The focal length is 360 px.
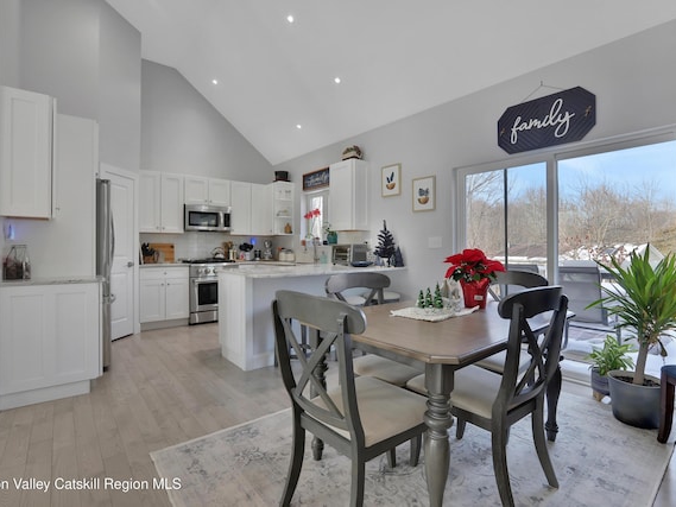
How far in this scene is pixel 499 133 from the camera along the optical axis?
3.49 m

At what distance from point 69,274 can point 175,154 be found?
126 inches

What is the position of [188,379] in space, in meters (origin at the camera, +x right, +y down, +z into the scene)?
(-1.30, 1.10, 3.11)

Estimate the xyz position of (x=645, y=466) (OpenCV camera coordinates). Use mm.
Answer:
(1619, 1118, 1872)

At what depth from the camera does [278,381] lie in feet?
10.1

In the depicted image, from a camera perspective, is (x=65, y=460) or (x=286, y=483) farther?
(x=65, y=460)

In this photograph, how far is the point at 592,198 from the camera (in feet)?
9.95

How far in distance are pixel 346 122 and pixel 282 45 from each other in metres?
1.24

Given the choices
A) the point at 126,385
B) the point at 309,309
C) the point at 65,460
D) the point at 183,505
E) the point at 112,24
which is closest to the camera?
the point at 309,309

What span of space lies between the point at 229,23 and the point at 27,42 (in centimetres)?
217

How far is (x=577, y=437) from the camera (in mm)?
2163

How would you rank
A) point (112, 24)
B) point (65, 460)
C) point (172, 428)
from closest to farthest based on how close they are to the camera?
point (65, 460), point (172, 428), point (112, 24)

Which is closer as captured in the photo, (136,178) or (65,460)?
(65,460)

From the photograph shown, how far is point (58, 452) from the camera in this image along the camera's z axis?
6.50 feet

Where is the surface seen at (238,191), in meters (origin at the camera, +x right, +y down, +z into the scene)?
(-1.73, -1.07, 6.19)

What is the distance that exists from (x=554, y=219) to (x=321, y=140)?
3553 millimetres

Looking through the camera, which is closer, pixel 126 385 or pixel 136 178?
pixel 126 385

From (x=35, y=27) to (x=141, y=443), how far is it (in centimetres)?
434

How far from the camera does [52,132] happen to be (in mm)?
2716

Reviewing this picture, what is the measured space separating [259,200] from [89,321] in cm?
396

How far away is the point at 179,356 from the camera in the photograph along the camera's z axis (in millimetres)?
3750

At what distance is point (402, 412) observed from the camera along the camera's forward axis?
143 cm

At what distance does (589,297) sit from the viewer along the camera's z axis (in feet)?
9.87
